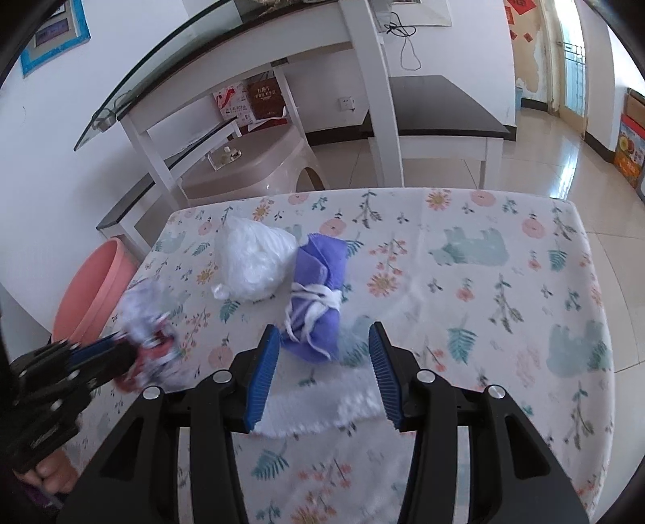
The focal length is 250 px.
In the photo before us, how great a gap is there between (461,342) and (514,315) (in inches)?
1.71

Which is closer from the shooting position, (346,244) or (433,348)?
(433,348)

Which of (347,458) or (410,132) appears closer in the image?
(347,458)

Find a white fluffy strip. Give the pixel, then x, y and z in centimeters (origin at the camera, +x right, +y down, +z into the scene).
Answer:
(318, 407), at (-0.3, 7.6, 11.8)

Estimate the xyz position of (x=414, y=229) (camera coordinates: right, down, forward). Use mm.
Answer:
(74, -30, 192)

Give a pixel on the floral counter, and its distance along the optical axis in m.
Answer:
(503, 290), 0.137 m

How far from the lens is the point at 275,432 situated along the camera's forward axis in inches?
4.38

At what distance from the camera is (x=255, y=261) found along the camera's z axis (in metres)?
0.165

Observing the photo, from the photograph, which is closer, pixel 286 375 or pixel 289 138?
pixel 286 375

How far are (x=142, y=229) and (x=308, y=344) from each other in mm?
1282

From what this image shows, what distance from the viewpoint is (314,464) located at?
10.5 cm

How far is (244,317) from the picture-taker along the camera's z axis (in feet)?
0.605

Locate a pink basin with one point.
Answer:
(94, 290)

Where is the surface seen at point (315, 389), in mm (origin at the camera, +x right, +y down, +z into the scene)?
(-4, 68, 125)

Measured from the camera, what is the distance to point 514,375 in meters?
0.102

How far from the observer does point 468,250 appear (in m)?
0.166

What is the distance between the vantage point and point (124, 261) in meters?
0.274

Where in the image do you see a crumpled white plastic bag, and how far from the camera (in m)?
(252, 260), 0.164 m

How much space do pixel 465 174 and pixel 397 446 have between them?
1.253 meters

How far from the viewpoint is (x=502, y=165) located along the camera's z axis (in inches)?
40.00

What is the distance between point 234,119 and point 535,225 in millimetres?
1420
